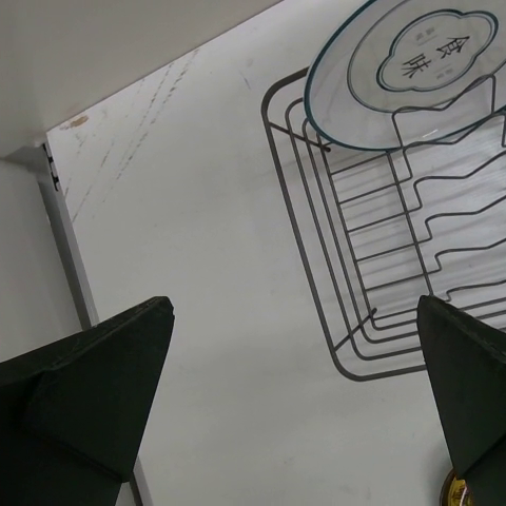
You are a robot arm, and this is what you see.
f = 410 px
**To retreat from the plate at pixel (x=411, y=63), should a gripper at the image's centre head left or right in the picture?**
left

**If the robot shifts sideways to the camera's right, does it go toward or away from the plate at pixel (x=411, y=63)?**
toward

